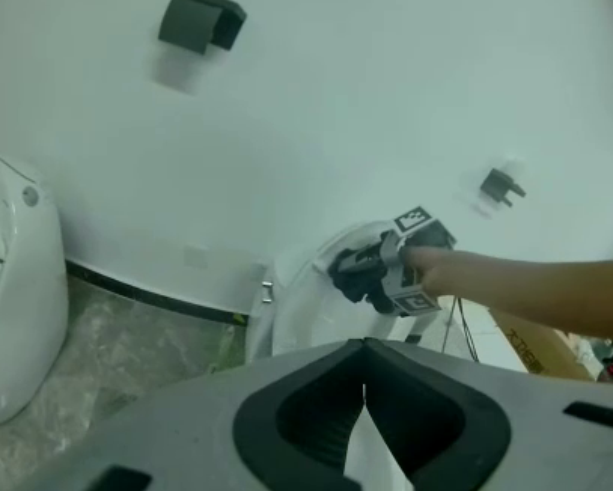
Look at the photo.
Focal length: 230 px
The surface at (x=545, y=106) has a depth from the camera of 50.3 cm.
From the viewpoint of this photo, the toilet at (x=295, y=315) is 50.6 cm away.
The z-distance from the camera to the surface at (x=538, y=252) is 99.3 cm.
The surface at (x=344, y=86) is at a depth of 52.9 cm.
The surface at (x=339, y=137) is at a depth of 61.4 cm.
